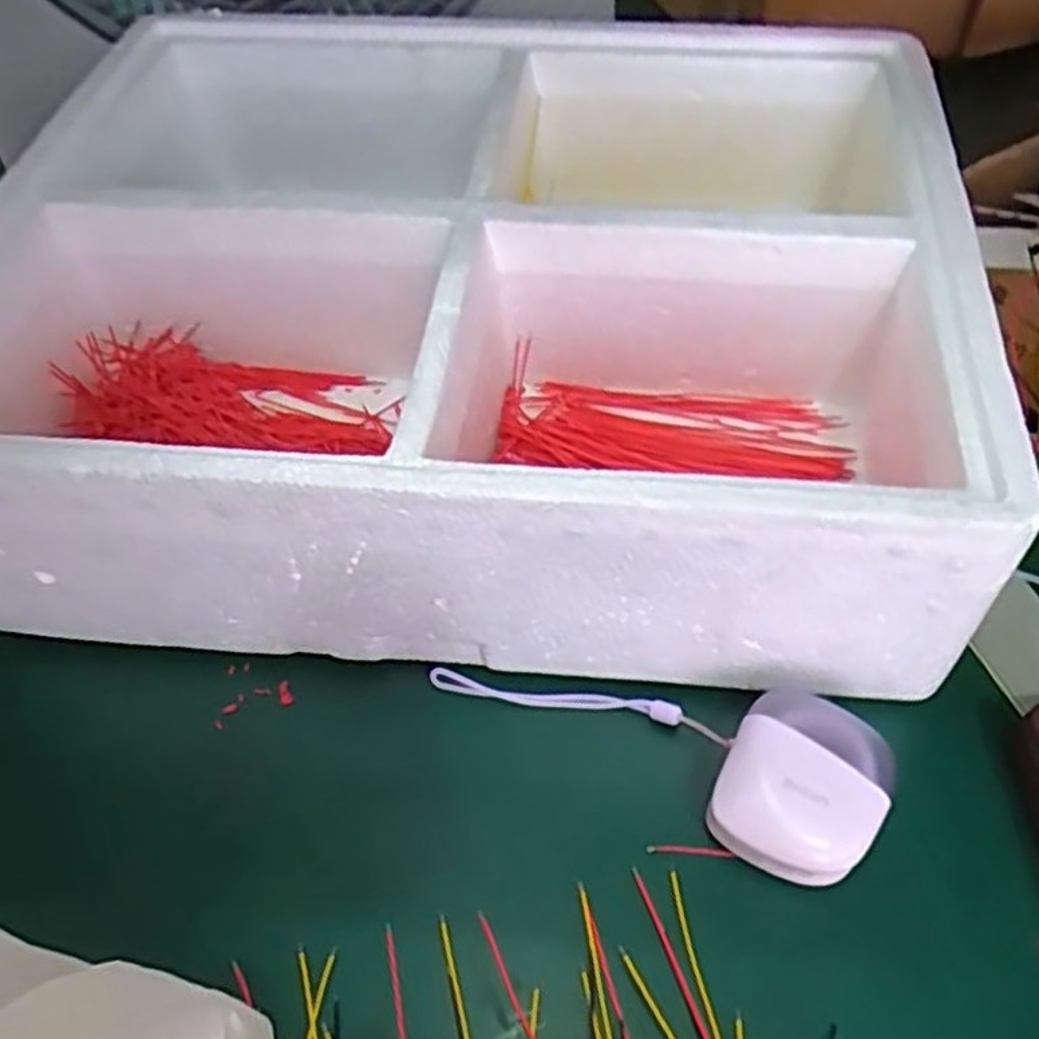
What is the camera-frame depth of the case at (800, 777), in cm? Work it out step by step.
Edge pixels: (842, 707), (760, 871)
Actual span parallel to the image plane ≈ 6.3 cm
Apparent span = √((842 − 760)² + (871 − 707)²) = 183 px
Focal length ≈ 900 px
Depth = focal length × actual span ÷ apparent span = 900 × 6.3 ÷ 183 = 31.0 cm
